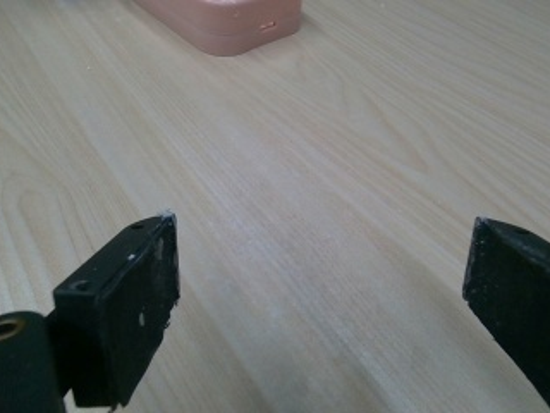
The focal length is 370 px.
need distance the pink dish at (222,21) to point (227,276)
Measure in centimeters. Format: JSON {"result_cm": 16.3}
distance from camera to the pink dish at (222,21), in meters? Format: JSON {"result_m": 0.230}
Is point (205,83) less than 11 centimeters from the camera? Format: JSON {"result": false}
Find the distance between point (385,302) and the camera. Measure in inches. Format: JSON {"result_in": 5.8}
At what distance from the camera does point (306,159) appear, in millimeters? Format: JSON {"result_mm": 191}
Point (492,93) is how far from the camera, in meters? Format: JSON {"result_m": 0.239}
